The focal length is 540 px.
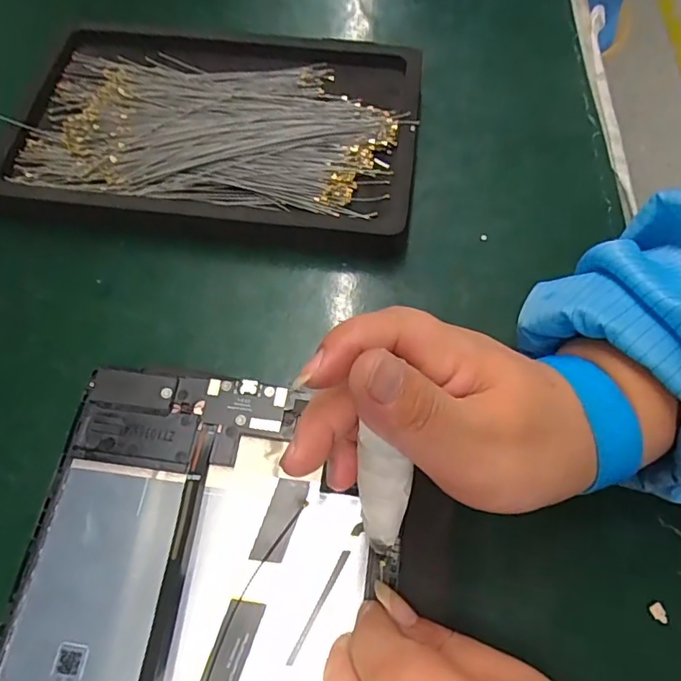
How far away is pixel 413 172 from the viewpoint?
0.33 metres

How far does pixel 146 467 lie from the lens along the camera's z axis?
23.4 centimetres

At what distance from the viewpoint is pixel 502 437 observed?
0.556 feet

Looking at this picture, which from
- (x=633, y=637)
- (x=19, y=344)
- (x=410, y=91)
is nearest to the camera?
(x=633, y=637)

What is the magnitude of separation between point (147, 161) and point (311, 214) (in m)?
0.11

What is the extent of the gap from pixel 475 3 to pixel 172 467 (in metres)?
0.41

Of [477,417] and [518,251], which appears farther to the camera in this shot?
[518,251]

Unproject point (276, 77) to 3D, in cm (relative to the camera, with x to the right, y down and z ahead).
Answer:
(-4.2, -17.2, 35.8)

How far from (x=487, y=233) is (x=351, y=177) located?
86 millimetres

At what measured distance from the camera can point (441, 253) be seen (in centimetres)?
31.4

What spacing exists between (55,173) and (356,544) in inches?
10.76

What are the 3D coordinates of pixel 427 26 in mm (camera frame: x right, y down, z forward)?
(64, -233, 407)

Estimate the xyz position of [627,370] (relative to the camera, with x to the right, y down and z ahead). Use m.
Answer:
(0.104, 0.011, 0.197)

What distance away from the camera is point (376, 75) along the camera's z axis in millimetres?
360

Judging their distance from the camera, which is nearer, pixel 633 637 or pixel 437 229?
pixel 633 637

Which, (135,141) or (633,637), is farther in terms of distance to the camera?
(135,141)

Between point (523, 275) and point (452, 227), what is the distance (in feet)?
0.16

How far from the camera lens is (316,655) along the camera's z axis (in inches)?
8.04

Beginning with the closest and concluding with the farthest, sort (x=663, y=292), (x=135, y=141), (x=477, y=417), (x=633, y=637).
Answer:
(x=477, y=417) < (x=663, y=292) < (x=633, y=637) < (x=135, y=141)

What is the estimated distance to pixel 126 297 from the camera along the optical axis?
0.987 feet

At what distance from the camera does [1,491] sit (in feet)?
0.84

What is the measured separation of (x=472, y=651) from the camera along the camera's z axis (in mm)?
187

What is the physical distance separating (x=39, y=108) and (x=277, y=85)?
15.5cm
